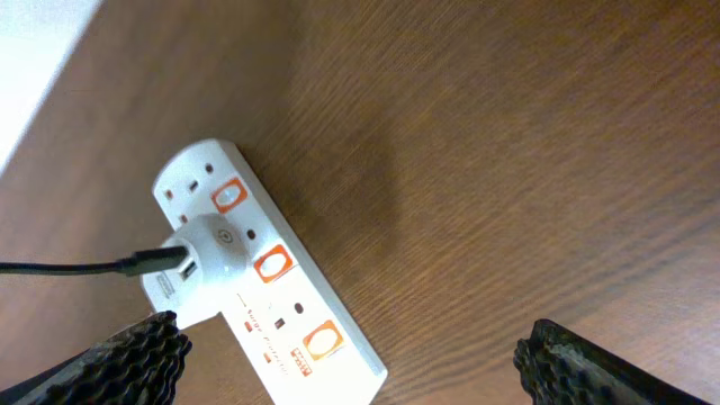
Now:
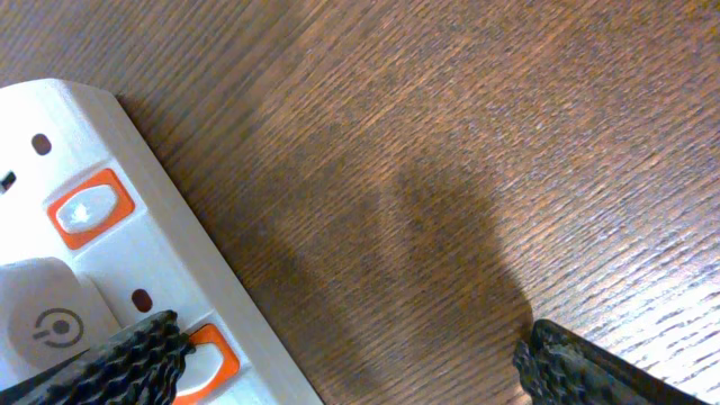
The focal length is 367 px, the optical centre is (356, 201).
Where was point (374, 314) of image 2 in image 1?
[356, 244]
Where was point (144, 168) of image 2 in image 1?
[250, 178]
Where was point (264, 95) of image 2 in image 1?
[305, 141]
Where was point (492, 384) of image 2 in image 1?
[411, 275]
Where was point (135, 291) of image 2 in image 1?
[248, 231]
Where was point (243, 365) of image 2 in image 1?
[294, 264]
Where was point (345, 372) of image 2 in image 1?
[344, 276]
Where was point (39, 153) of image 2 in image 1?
[208, 172]
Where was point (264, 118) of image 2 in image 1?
[305, 152]
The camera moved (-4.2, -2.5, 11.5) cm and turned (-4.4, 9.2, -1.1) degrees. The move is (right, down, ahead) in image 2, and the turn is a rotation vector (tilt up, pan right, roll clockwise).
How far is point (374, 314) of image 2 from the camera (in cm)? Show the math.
In image 1: (356, 244)
Lens distortion: small
With the camera's turn undone = (356, 244) rotated by (4.4, -9.2, 1.1) degrees = (296, 215)
Shift in y = 215 − 314 = -99 px
Pixels from centre = 215 − 201 = 14 px
Depth = (focal length × move down − pixels from centre × move ahead) ÷ shift = (367 × (-2.5) − 14 × 11.5) ÷ (-99) = (-917.5 − 161) ÷ (-99) = -1078.5 ÷ (-99) = 10.9 cm
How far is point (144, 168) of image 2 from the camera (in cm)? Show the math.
In image 1: (250, 178)
Lens distortion: small
With the camera's turn undone = (250, 178) rotated by (4.4, -9.2, 1.1) degrees = (182, 144)
Shift in x = 182 − 144 = 38 px
Pixels from centre = 182 − 356 = -174 px
Depth = (focal length × move right − pixels from centre × move ahead) ÷ shift = (367 × (-4.2) − (-174) × 11.5) ÷ 38 = (-1541.4 − (-2001)) ÷ 38 = 459.6 ÷ 38 = 12.1 cm
